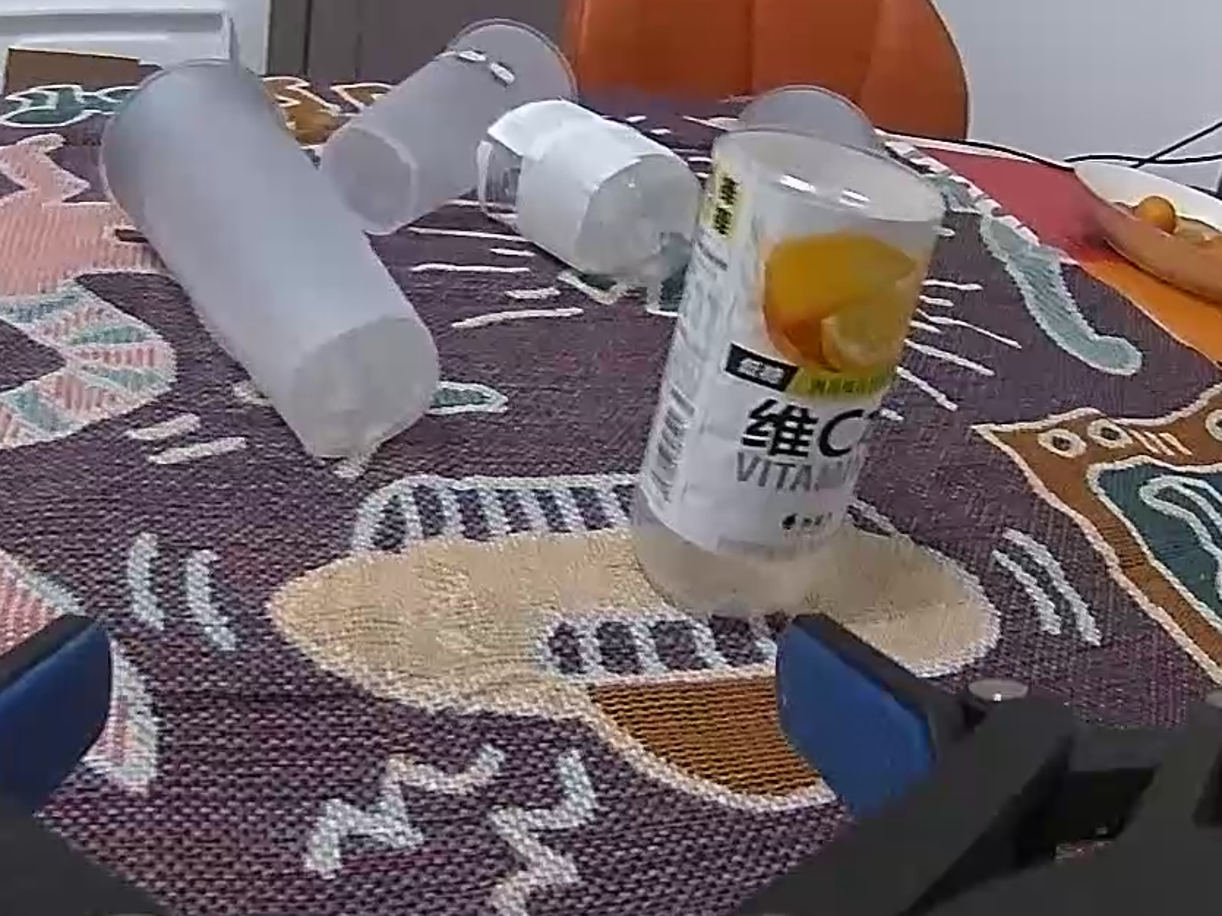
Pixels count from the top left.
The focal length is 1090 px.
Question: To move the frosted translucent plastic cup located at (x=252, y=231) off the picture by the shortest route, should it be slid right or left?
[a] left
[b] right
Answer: a

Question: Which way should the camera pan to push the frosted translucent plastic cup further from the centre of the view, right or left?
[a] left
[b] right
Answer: b

